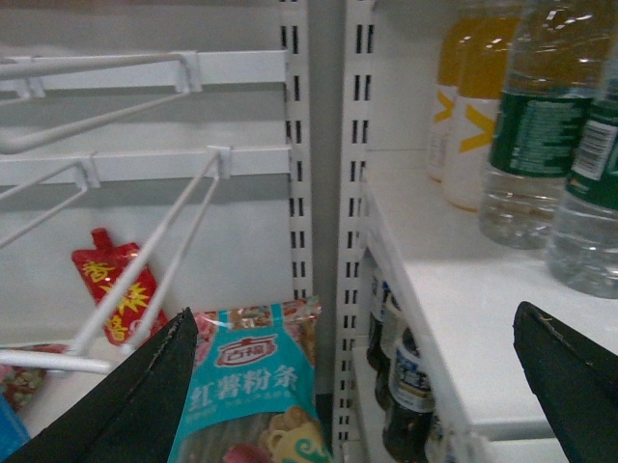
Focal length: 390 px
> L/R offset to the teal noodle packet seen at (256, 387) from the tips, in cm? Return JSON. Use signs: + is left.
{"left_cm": 7}
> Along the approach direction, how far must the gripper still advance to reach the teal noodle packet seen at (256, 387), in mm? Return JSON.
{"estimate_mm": 214}
